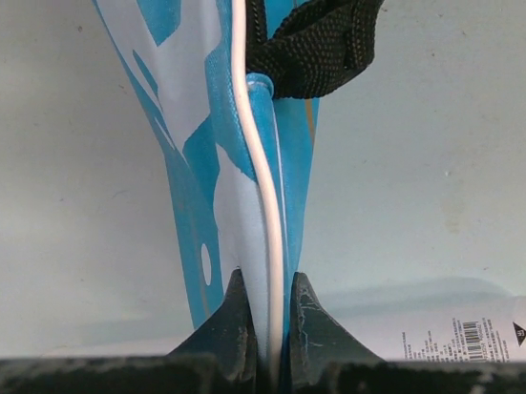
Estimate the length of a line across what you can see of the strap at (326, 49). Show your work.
True size ≈ 2.7 cm
Endpoints: (247, 49), (373, 49)
Apparent size = 373 - 247 = 126 px
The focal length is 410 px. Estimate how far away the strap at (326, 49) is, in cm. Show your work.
Depth = focal length × true size / apparent size = 410 × 2.7 / 126 = 8.8 cm
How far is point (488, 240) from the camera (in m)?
0.264
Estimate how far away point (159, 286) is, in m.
0.354
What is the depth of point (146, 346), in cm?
37.0
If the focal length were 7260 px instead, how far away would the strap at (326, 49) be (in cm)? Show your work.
Depth = focal length × true size / apparent size = 7260 × 2.7 / 126 = 155.6 cm
